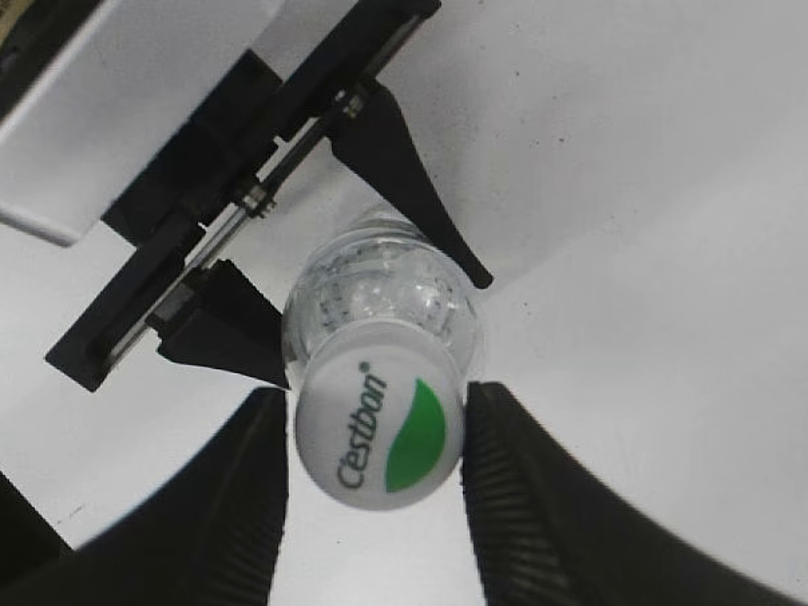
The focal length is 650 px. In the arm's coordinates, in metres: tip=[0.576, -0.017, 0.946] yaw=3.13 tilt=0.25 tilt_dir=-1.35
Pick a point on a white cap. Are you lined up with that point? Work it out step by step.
White cap: at (377, 435)
Going straight down, the gripper lands at: (376, 434)
Offset right in the picture ≈ 0.001 m
Offset up in the picture ≈ 0.003 m
Picture right, in the arm's axes = (cos(yaw), sin(yaw)) = (cos(3.13), sin(3.13)) = (-1.000, 0.012)
Picture up, in the arm's axes = (-sin(yaw), cos(yaw)) = (-0.012, -1.000)
Move = offset right × picture right + offset up × picture up = 0.001 × (-1.000, 0.012) + 0.003 × (-0.012, -1.000) = (-0.001, -0.003) m
New position = tip + move = (0.576, -0.017) + (-0.001, -0.003) = (0.575, -0.020) m
Distance to move = √((-0.001)² + (-0.003)²) = 0.003 m
Lined up (within 0.02 m)? 0.003 < 0.02, so yes
